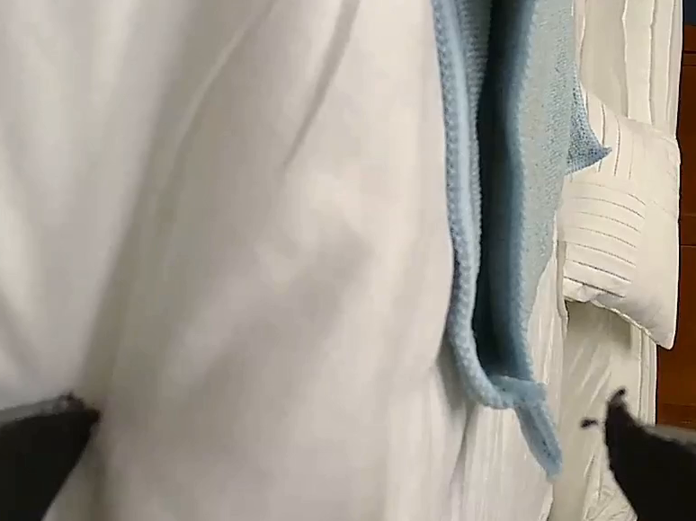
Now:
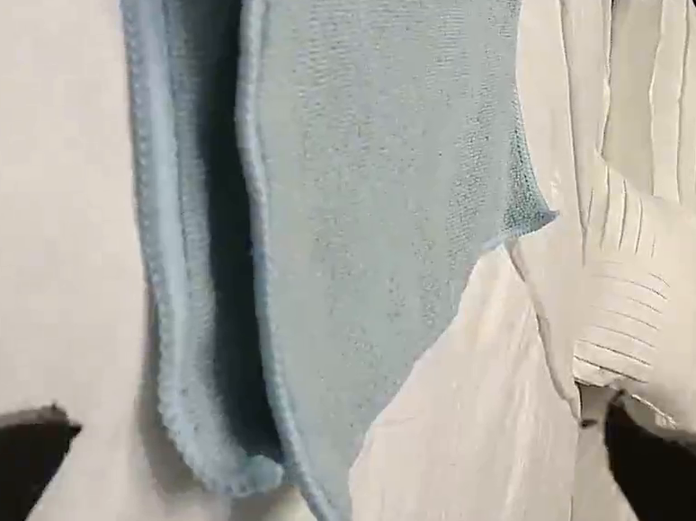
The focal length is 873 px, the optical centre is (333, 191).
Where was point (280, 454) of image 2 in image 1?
[517, 377]
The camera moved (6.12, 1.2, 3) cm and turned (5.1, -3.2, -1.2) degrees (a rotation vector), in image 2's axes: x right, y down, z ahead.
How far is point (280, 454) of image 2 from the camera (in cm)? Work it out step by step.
Match in image 1: (517, 377)
Lens distortion: small
Without the rotation = (517, 377) rotated by (-5.1, 3.2, 1.2) degrees = (569, 468)
Parallax in x = 569 − 280 = 289 px
Pixels from centre = 569 − 333 = 236 px
Depth = (focal length × move right − pixels from centre × move ahead) ÷ parallax = (873 × 6.12 − 236 × 3) ÷ 289 = (5342.76 − 708) ÷ 289 = 4634.76 ÷ 289 = 16.0 cm
